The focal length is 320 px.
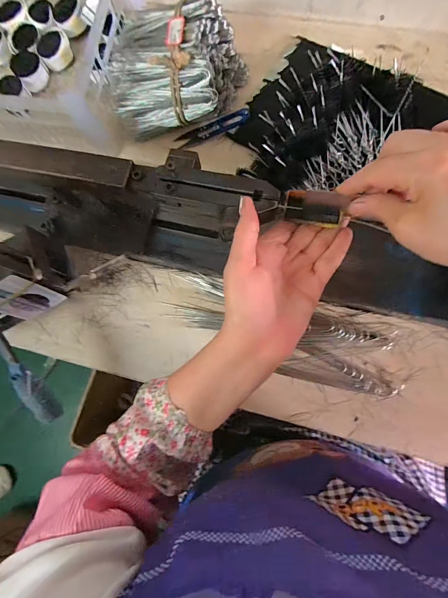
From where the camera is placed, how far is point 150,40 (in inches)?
17.38

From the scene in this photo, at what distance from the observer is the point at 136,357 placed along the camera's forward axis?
0.435m

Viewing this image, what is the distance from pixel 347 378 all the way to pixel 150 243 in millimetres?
310

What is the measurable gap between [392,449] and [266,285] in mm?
300

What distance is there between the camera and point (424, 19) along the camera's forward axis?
0.459m

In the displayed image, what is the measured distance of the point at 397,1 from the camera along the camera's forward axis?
44.7cm

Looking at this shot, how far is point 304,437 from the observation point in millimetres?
399

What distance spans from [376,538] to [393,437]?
226 millimetres

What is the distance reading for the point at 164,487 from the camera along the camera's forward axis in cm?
28.5

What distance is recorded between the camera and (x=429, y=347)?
41.2cm

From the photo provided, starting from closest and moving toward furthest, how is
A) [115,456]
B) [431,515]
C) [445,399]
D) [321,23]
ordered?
[431,515], [115,456], [445,399], [321,23]

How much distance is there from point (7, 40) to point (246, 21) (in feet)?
1.257

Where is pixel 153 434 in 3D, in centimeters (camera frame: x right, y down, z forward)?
(-6.0, 11.5, 27.4)

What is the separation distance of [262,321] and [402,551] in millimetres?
165

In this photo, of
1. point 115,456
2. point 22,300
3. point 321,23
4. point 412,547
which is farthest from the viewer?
point 321,23

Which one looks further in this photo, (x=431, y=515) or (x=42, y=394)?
(x=42, y=394)

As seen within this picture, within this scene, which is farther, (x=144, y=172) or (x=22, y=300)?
(x=22, y=300)

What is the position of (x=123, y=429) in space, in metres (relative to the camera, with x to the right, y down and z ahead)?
(-0.092, 0.120, 0.296)

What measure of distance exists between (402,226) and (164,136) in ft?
1.306

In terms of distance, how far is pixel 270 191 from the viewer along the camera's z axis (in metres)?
0.292

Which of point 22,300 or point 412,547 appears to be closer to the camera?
point 412,547

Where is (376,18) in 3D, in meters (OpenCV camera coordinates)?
(0.224, -0.412, 0.470)

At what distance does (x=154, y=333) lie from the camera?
440 mm
